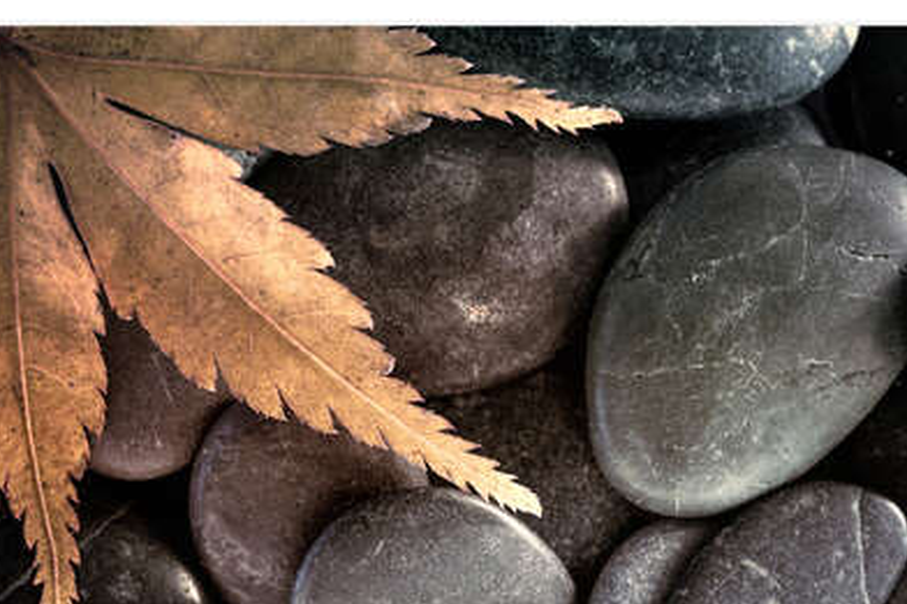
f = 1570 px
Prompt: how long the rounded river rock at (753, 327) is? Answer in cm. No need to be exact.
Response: 5 cm

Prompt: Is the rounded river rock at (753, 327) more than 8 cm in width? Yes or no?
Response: no

